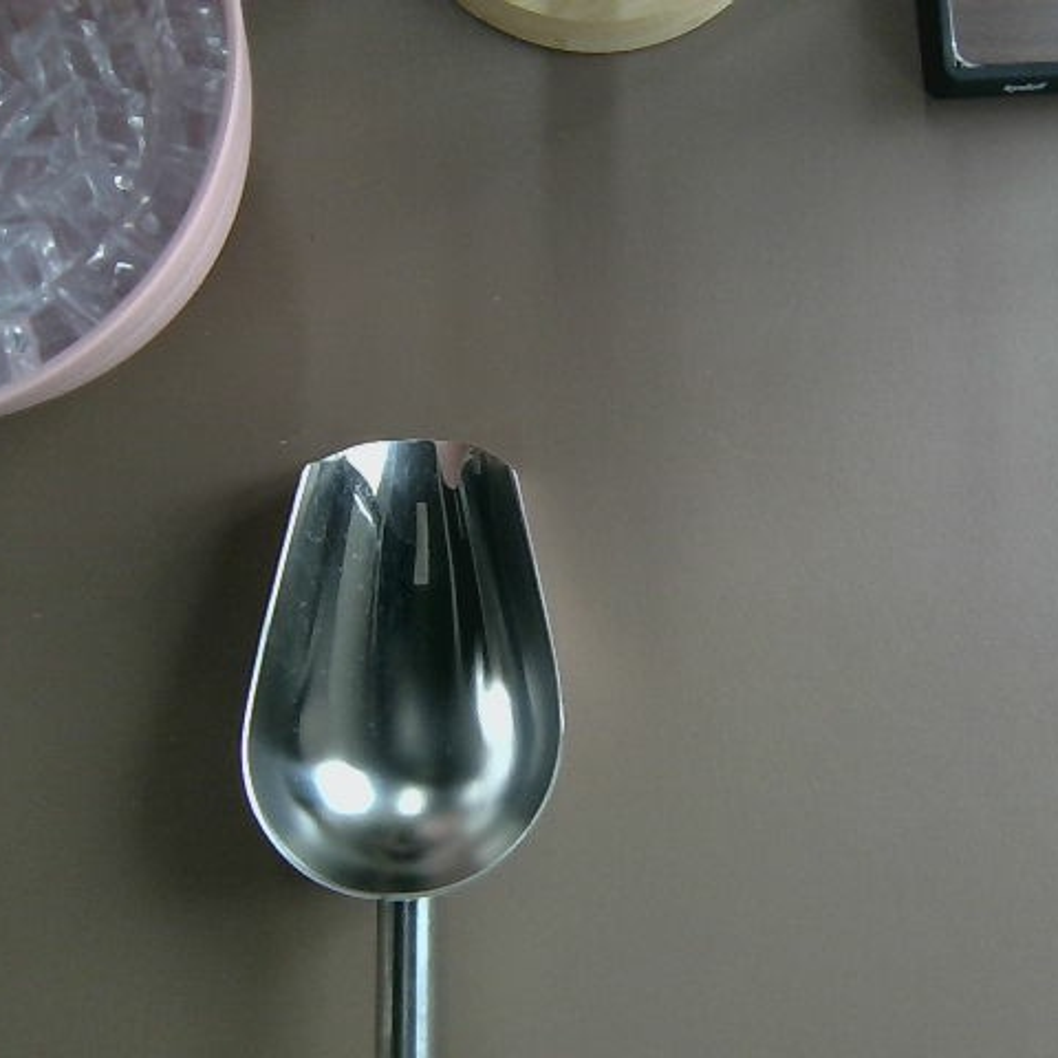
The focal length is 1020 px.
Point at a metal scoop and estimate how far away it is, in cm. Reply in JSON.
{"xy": [404, 717], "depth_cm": 33.2}
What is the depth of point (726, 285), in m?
0.373
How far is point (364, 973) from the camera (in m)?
0.353
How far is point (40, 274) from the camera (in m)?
0.288
